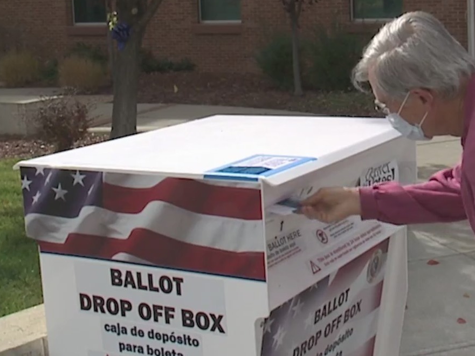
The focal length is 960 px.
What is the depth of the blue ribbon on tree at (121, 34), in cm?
853.1
